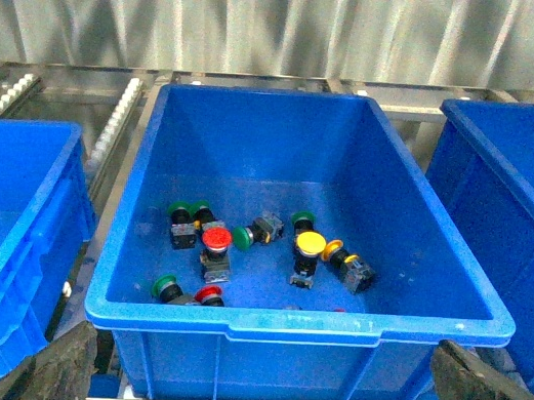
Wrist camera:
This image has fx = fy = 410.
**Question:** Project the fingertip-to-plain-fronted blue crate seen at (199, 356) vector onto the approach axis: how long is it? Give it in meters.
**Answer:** 0.207 m

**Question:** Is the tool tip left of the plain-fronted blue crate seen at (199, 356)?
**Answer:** No

